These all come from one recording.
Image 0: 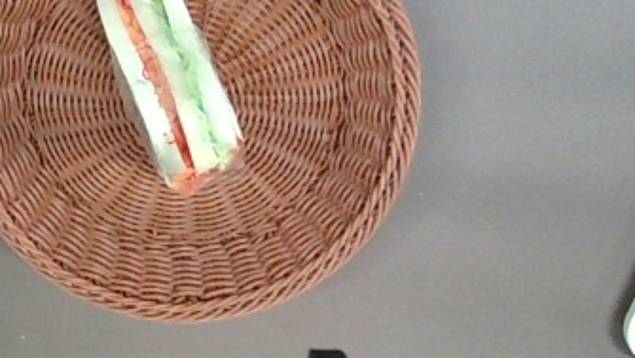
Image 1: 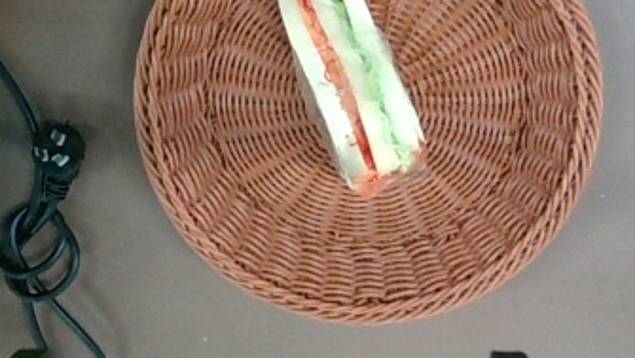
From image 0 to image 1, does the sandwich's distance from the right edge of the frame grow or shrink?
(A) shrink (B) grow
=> (A) shrink
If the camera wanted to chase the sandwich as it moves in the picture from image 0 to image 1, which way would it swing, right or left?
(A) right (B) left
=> (A) right
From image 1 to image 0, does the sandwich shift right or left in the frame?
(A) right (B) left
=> (B) left
